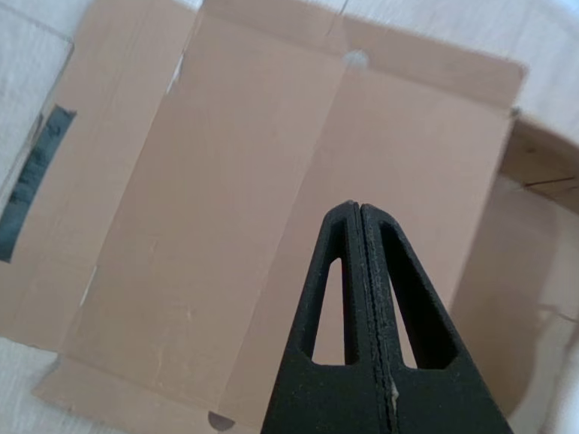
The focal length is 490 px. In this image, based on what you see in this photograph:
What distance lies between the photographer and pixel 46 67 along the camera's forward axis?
45.8 cm

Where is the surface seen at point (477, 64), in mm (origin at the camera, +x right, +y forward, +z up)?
(167, 430, 135)

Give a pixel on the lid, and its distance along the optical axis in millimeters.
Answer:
(256, 212), 439 millimeters

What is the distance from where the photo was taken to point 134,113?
1.518 feet

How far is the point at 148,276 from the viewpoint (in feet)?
1.41

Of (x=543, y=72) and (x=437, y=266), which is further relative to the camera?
(x=543, y=72)

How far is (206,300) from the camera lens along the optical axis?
41.9 centimetres

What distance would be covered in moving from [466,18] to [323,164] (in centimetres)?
27.2

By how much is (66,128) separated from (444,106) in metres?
0.34

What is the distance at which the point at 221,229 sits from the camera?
438 millimetres

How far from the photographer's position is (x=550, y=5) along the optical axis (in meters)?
0.59

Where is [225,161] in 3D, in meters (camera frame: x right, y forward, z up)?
(-0.057, 0.450, 0.050)

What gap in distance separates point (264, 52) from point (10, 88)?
0.23 metres

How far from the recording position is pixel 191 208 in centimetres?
44.3

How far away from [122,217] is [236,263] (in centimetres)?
11.2

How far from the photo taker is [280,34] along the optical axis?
1.529 ft
